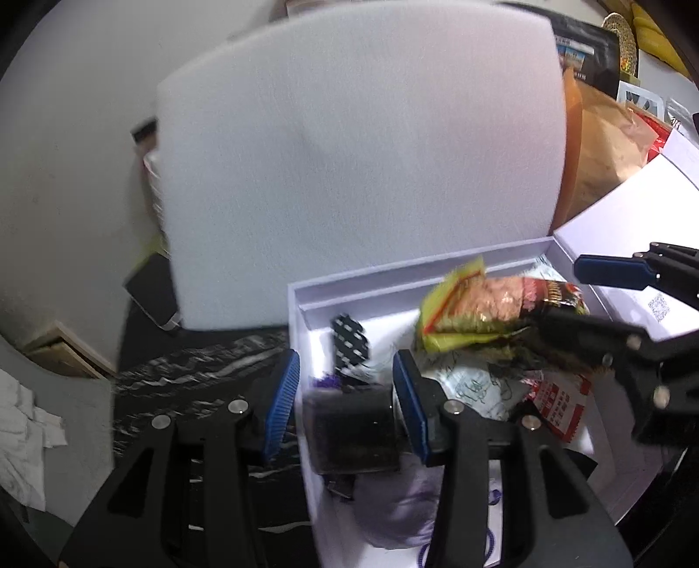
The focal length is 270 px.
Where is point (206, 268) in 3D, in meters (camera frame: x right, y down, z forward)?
(-0.113, -0.011, 0.196)

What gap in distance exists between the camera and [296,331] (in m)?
0.15

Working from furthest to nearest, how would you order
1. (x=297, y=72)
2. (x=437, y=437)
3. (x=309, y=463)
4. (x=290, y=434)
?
1. (x=290, y=434)
2. (x=297, y=72)
3. (x=309, y=463)
4. (x=437, y=437)

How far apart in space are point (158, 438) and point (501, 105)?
235 mm

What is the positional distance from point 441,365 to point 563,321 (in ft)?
0.21

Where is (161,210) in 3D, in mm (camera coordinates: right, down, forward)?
(-161, -62, 187)

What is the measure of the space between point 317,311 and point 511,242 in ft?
0.51

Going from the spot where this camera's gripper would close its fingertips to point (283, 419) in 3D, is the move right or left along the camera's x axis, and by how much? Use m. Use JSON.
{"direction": "left", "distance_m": 0.021}

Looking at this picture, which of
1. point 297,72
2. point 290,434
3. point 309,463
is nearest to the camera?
point 309,463

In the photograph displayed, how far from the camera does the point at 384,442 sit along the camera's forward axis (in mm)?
106

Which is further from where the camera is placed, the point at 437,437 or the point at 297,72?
the point at 297,72

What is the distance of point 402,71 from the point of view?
12.6 cm

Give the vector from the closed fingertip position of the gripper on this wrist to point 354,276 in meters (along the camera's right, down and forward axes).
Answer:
(0.005, -0.038, 0.037)

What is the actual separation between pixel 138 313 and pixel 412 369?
31.0 centimetres

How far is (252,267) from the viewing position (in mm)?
192

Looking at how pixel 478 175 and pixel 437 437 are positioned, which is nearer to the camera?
pixel 437 437

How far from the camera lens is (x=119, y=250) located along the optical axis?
0.34 metres

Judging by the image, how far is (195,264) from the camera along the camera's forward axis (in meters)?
0.20

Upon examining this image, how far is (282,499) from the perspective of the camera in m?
0.13

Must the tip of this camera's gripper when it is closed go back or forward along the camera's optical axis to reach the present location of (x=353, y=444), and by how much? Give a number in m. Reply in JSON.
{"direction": "back", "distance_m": 0.025}

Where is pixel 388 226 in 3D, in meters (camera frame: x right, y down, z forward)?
(0.028, -0.037, 0.173)

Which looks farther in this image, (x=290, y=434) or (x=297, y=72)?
(x=290, y=434)

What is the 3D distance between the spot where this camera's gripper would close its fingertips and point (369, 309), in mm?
65

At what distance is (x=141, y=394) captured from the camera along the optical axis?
18.1 cm

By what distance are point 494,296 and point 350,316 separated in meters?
0.11

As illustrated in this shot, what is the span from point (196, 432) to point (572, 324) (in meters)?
0.14

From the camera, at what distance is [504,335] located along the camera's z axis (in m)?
0.10
